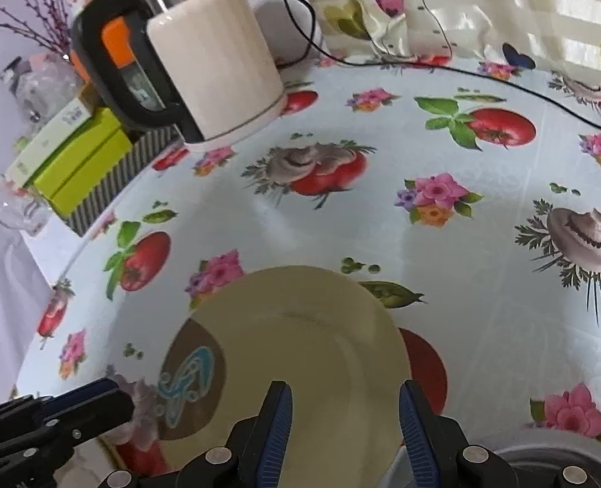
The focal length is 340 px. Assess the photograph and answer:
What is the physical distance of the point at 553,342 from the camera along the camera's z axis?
0.137 metres

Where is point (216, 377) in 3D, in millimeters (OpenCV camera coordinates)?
(-51, 76, 185)

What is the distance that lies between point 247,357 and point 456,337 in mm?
119

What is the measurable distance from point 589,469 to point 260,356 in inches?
6.91

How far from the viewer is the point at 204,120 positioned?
0.354 metres

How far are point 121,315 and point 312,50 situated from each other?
439 millimetres

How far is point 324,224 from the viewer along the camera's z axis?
0.244 meters

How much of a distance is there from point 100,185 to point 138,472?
366 millimetres

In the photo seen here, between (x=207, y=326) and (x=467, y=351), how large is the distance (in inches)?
6.05

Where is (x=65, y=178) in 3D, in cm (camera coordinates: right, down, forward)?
(-33.3, -10.7, 39.3)

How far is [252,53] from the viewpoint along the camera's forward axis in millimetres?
330

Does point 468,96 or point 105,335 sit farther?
point 468,96

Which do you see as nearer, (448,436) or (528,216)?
(448,436)

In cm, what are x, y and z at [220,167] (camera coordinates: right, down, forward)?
(-8.5, -8.2, 34.9)

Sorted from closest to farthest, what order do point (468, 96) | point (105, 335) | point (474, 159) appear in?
point (474, 159), point (105, 335), point (468, 96)

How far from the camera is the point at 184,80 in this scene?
12.47 inches

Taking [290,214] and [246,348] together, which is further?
[290,214]

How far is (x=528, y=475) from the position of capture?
5.7cm

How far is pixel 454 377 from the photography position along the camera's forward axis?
148 millimetres

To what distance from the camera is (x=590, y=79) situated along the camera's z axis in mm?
254

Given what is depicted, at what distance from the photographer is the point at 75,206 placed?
421 millimetres

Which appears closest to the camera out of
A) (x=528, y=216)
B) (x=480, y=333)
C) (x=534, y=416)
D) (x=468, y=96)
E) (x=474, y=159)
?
(x=534, y=416)

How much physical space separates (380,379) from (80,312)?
313 millimetres
